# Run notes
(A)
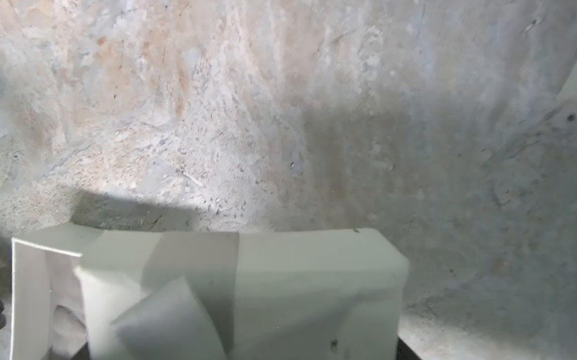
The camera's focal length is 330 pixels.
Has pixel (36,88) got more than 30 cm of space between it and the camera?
Nope
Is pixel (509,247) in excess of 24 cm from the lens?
Nope
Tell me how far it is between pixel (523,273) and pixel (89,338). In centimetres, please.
15.2 cm
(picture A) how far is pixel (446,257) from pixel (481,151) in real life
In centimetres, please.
4.1 cm
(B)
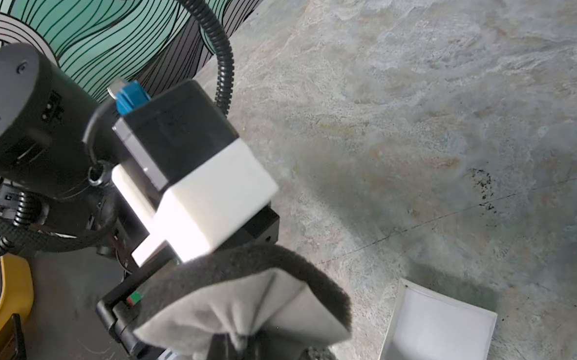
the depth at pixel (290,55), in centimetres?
52.8 cm
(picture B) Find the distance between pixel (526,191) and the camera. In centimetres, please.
34.3 cm
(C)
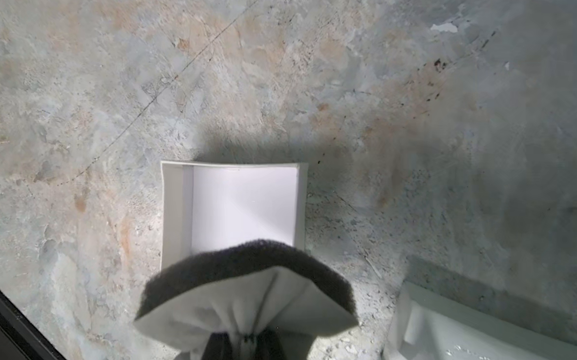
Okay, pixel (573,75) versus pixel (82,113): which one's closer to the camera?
Pixel (573,75)
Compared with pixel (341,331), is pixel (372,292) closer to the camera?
Nope
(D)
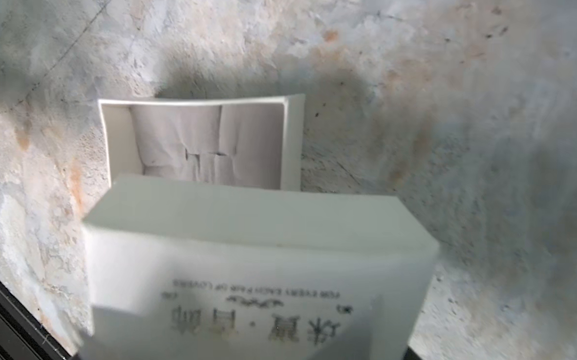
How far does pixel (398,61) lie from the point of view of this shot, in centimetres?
12.4 cm
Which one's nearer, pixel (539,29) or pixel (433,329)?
Pixel (539,29)
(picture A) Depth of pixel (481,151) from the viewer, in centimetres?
14.2 cm
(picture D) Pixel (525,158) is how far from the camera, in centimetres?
12.5 cm
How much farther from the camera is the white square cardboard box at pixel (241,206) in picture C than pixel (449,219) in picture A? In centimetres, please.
4.4 cm
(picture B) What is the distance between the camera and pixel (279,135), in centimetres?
47.5 cm
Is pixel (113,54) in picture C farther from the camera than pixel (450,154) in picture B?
Nope
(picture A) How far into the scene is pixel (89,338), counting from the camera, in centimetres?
6.7 cm
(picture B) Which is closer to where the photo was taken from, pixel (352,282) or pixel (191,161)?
Pixel (191,161)
